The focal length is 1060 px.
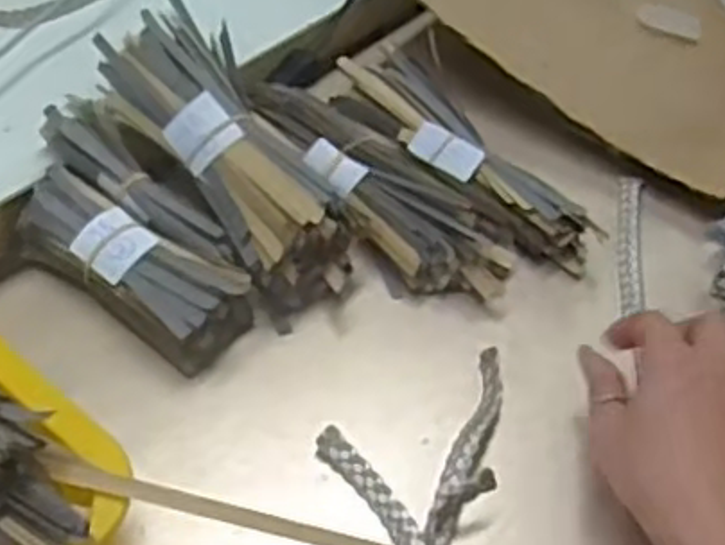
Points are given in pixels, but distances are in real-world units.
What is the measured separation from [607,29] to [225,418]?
1.398 ft

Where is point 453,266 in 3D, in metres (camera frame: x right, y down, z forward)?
(0.051, -0.005, 0.615)

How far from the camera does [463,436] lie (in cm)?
54.3

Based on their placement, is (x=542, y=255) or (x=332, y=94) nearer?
(x=542, y=255)

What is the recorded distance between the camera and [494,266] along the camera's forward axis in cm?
61.8

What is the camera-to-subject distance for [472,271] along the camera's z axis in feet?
2.014

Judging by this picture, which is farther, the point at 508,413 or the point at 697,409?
the point at 508,413

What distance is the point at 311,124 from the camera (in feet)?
2.161

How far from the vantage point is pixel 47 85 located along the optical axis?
0.663 meters

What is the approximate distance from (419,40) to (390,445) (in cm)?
31.7

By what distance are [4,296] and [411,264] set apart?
9.14 inches

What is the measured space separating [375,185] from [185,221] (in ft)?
0.376

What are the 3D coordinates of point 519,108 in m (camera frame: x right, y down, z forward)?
(0.107, -0.113, 0.723)

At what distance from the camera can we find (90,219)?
1.967 feet

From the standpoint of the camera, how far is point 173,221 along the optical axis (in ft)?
1.987

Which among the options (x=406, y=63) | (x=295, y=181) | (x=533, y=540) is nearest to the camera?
(x=533, y=540)

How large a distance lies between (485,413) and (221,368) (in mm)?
142

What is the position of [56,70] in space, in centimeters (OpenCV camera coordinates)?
(-19.8, -13.0, 66.9)

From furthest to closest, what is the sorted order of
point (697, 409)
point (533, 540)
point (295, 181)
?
point (295, 181) → point (533, 540) → point (697, 409)

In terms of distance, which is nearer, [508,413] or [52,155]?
[508,413]

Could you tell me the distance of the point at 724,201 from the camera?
2.183 feet

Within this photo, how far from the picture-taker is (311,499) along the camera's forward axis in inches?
20.87
